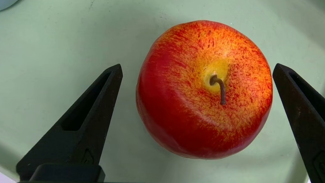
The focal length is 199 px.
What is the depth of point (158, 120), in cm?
9.2
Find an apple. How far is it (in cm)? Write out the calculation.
Location: (202, 89)
Endpoints: (142, 63), (267, 118)
Size in the image = sqrt((267 - 142)^2 + (118 - 63)^2) = 137 px
True size ≈ 6.8 cm
Depth = focal length * true size / size in the image = 199 * 6.8 / 137 = 9.9 cm
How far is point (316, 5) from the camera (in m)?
0.201
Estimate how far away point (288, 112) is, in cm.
10.1
